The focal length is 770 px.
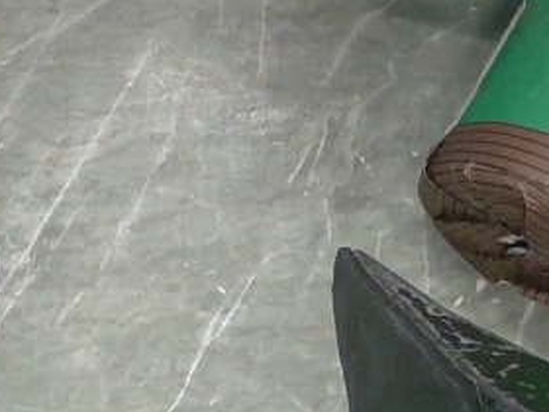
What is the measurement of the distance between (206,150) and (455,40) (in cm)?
14.1

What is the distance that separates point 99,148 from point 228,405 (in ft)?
0.471

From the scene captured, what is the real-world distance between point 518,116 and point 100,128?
0.664 feet

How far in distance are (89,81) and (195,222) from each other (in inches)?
3.70

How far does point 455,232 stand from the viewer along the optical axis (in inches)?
14.18

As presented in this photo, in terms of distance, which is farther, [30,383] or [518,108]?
[30,383]

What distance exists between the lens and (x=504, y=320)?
0.384 m

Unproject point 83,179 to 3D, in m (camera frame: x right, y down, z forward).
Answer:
(-0.098, -0.014, 0.387)

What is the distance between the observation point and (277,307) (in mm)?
381

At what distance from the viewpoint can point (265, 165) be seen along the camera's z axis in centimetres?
39.1

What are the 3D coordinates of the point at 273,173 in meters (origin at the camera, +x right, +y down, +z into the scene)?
(-0.001, -0.017, 0.391)

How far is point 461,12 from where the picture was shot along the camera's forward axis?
1.337 ft

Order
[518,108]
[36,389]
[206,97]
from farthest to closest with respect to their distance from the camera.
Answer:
[206,97] → [36,389] → [518,108]

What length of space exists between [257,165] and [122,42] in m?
0.098

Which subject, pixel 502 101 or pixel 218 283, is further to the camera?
pixel 218 283

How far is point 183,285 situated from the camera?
1.249 feet

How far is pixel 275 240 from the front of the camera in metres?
0.386

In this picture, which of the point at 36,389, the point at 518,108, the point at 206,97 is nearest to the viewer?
the point at 518,108

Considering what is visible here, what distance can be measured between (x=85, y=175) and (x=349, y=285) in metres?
0.269

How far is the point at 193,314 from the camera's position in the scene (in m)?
0.379

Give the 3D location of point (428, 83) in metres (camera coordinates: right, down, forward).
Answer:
(0.078, -0.063, 0.401)

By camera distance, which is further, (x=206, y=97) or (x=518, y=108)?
(x=206, y=97)

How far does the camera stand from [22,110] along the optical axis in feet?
1.285
